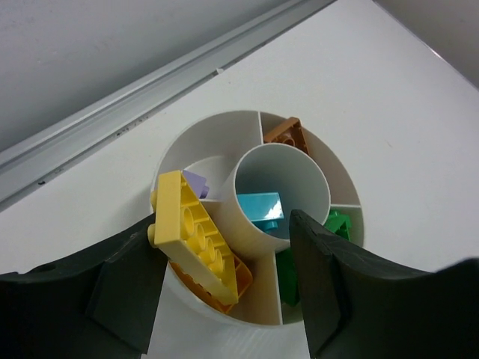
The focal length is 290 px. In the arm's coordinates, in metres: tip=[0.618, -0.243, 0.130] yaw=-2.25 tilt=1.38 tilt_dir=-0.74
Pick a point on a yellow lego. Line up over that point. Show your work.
Yellow lego: at (183, 231)
Where the gripper would land: (196, 265)
Gap right in the image ≈ -0.025 m
Gap up in the image ≈ -0.022 m (measured in the arm's xy plane; from this camera angle, the point appears above the landing spot)
Image right, in the arm's axes = (cos(yaw), sin(yaw)) = (cos(-2.25), sin(-2.25)) = (-0.628, -0.778)
Image up, in the arm's axes = (-sin(yaw), cos(yaw)) = (0.778, -0.628)
Move = gap right · image right + gap up · image up = -0.025 · (-0.628, -0.778) + (-0.022) · (0.778, -0.628) = (-0.001, 0.033) m
New position = tip + move = (0.618, -0.243) + (-0.001, 0.033) = (0.617, -0.210) m
Distance to move = √((-0.001)² + 0.033²) = 0.033 m
Lined up before moving (within 0.02 m)? 0.033 ≥ 0.02, so no
